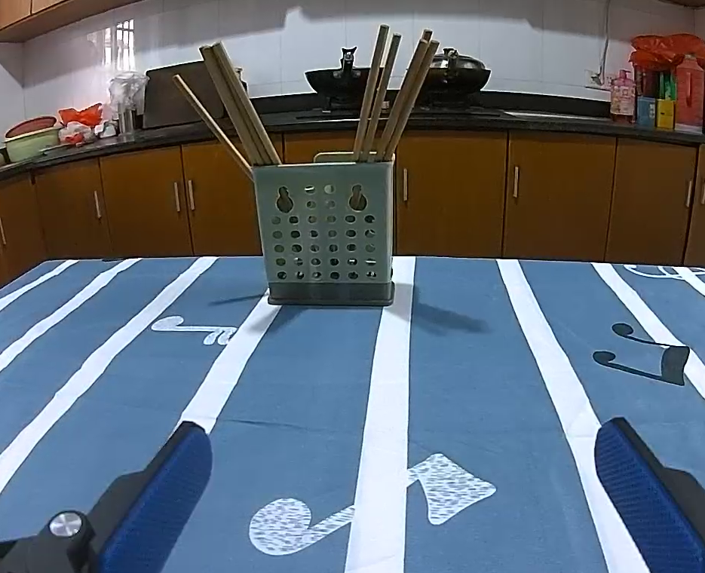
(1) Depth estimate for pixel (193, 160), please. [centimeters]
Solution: 157 cm
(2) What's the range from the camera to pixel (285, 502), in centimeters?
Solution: 24 cm
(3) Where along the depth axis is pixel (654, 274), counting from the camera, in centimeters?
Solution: 53 cm
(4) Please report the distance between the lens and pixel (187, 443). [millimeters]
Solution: 105 mm
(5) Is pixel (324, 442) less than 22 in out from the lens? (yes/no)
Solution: yes
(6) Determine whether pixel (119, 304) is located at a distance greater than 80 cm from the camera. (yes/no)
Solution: no
